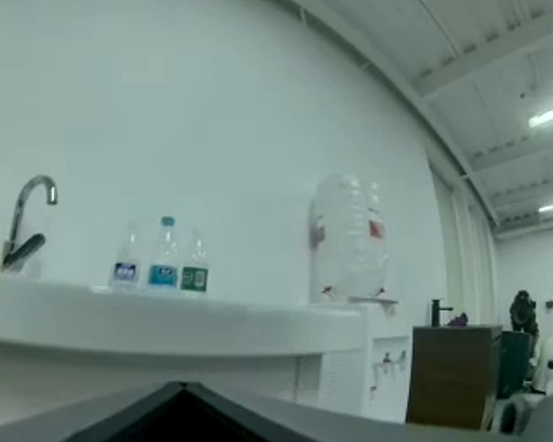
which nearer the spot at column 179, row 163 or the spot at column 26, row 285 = the spot at column 26, row 285
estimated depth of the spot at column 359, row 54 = 2091 mm
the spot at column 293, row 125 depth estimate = 1234 mm
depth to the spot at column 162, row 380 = 200 mm
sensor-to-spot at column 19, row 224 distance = 393 mm
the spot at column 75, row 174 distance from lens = 539 mm
